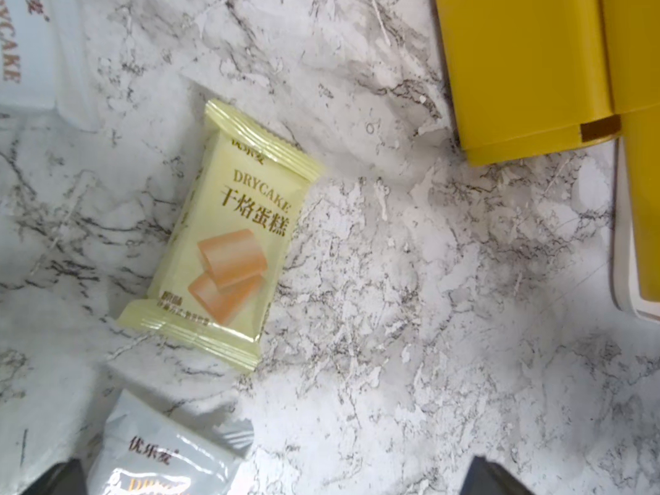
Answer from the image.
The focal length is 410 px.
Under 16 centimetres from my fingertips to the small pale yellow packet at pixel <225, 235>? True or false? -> True
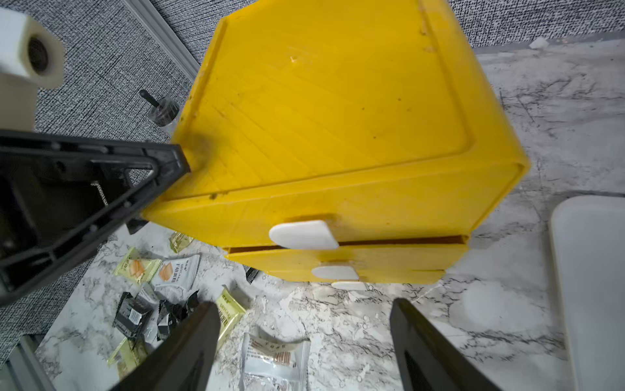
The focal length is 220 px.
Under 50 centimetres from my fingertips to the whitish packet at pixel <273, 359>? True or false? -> True
